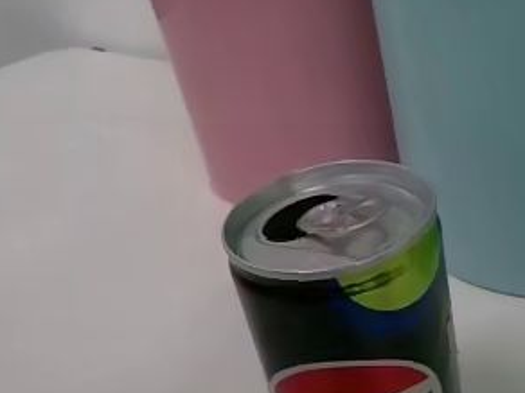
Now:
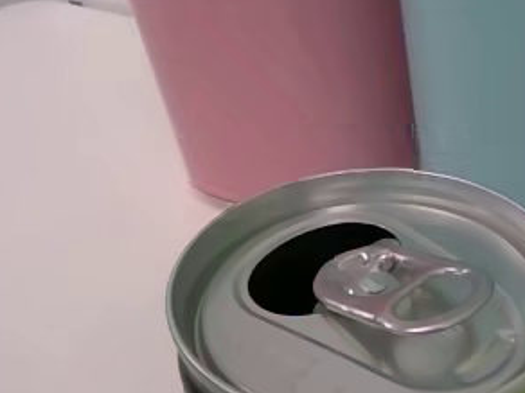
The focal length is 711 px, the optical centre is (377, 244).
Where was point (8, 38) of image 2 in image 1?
[41, 82]
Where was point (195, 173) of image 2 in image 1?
[215, 176]
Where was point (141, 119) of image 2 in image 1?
[165, 141]
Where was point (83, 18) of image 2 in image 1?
[107, 63]
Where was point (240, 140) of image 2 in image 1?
[253, 145]
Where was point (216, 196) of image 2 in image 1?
[234, 195]
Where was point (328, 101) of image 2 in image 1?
[322, 109]
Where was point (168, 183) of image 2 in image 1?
[192, 190]
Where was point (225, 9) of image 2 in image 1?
[240, 39]
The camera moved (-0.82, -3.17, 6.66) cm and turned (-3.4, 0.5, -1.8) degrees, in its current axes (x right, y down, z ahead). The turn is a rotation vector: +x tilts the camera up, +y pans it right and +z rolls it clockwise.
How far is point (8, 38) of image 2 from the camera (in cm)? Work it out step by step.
Match in image 1: (41, 82)
Lens distortion: too large to triangulate
Depth by eye: about 62.9 cm
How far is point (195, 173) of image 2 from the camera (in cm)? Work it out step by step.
Match in image 1: (215, 176)
Lens distortion: small
Corrected for the turn = (215, 176) rotated by (3.4, -0.5, 1.8) degrees = (210, 128)
Parallax in y = 128 - 173 = -45 px
Pixels from centre = 128 - 244 = -116 px
Depth = (focal length * move down - pixels from centre * move ahead) / parallax = (711 * (-3.17) - (-116) * 6.66) / (-45) = (-2253.87 - (-772.56)) / (-45) = -1481.31 / (-45) = 32.9 cm
